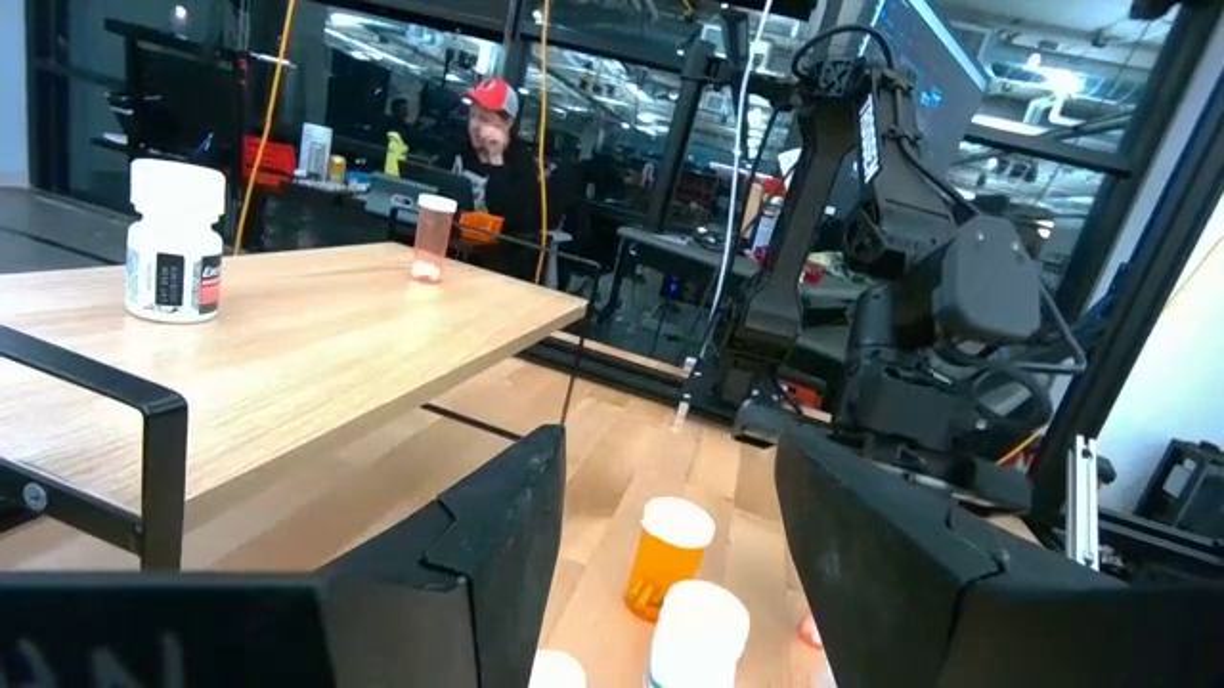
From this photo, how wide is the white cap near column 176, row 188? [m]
0.023 m
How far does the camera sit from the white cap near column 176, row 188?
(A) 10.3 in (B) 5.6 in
A
